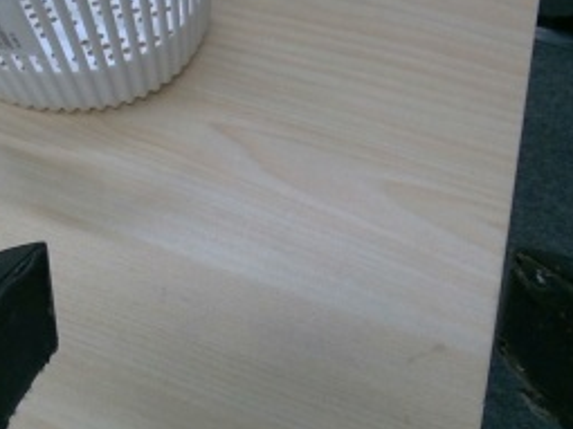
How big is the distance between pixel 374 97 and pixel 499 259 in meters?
0.10

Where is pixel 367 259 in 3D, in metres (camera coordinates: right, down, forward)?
(0.035, 0.020, 0.220)

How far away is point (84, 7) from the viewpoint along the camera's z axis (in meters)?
0.18

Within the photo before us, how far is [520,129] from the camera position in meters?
0.27

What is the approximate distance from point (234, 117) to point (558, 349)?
0.20 meters

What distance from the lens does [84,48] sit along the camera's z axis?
20.3 cm

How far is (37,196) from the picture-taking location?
0.711 ft

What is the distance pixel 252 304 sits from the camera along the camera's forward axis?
0.20 metres

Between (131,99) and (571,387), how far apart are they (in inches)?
8.58

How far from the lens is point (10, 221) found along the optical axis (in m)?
0.21

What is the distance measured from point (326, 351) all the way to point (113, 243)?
10.3 cm

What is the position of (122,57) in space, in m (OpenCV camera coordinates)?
(-0.074, -0.070, 0.214)

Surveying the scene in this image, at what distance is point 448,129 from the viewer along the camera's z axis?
26.0 centimetres

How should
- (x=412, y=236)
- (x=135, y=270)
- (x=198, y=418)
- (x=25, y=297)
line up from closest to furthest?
(x=25, y=297), (x=198, y=418), (x=135, y=270), (x=412, y=236)

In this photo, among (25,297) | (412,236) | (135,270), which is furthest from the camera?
(412,236)

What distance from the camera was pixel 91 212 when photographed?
8.51 inches

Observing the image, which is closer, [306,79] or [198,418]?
[198,418]

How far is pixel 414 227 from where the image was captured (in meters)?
0.23

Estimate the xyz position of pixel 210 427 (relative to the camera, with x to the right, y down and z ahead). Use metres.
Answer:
(-0.029, 0.081, 0.180)

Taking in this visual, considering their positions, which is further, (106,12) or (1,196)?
(1,196)

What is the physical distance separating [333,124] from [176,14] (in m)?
0.09

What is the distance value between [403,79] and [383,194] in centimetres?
7.4

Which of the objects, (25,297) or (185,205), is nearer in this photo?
(25,297)
